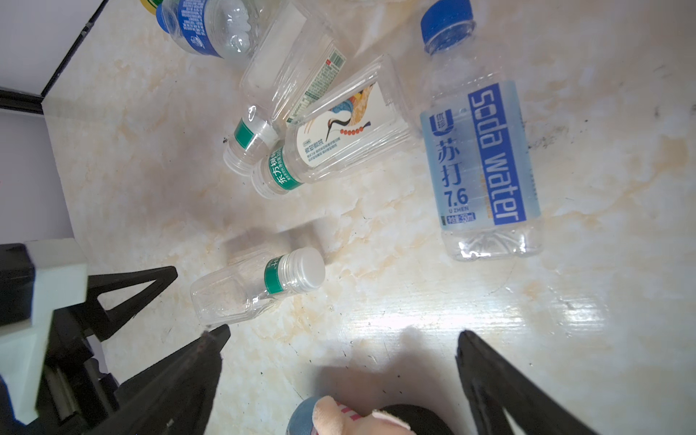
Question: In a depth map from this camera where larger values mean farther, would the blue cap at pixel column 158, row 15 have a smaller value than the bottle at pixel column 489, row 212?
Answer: No

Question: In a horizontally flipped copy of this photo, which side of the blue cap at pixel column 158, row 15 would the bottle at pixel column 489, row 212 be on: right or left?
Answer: Left

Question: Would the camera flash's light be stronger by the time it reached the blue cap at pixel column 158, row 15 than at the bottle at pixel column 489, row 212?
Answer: No

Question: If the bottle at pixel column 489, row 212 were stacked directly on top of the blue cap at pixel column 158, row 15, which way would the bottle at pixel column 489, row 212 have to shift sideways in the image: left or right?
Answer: Left

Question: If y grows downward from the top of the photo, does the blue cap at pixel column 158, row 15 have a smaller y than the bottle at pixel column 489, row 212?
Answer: Yes

